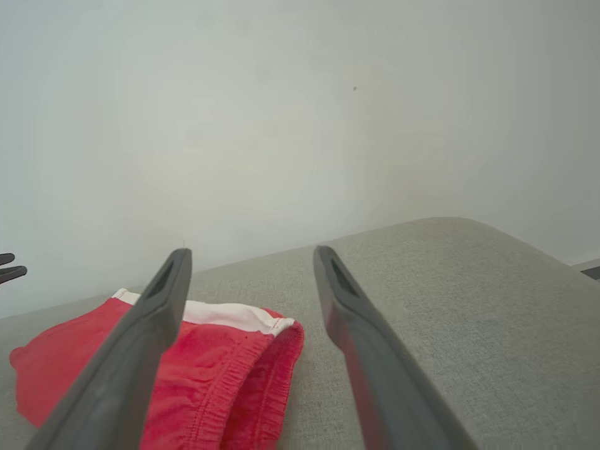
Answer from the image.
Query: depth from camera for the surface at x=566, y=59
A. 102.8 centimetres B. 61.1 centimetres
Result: B. 61.1 centimetres
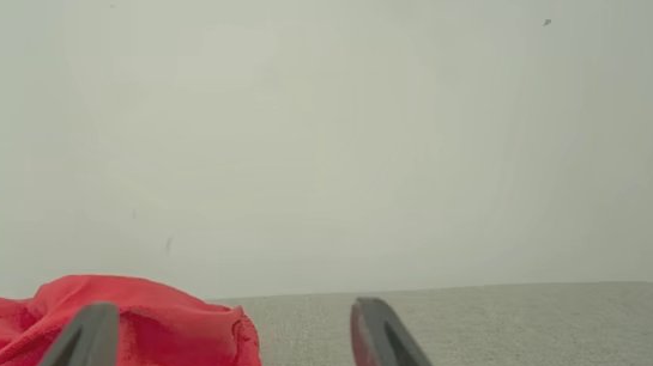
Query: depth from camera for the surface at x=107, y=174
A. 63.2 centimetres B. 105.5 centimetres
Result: A. 63.2 centimetres
